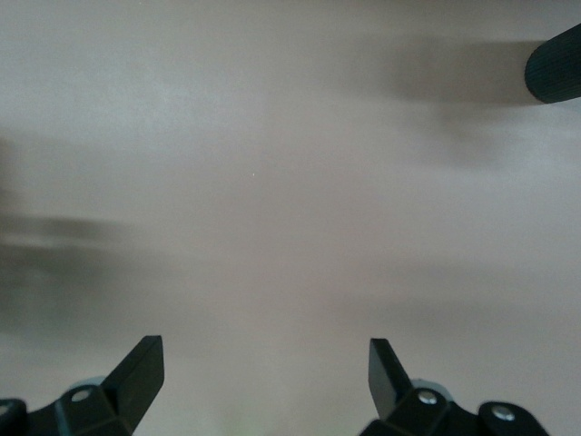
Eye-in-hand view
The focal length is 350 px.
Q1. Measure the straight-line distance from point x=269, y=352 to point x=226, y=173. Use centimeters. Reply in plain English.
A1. The estimated distance from point x=226, y=173 to point x=269, y=352 is 32.9 cm.

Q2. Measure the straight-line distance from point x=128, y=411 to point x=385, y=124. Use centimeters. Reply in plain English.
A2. The estimated distance from point x=385, y=124 to point x=128, y=411 is 54.0 cm.

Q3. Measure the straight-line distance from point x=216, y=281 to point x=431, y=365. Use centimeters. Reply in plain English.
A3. The estimated distance from point x=431, y=365 to point x=216, y=281 is 41.4 cm.

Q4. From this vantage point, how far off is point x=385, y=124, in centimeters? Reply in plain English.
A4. Point x=385, y=124 appears at a camera distance of 56.8 cm.

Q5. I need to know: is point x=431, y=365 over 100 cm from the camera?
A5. no

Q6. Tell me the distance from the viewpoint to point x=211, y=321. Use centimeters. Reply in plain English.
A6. The depth of point x=211, y=321 is 62.8 cm.

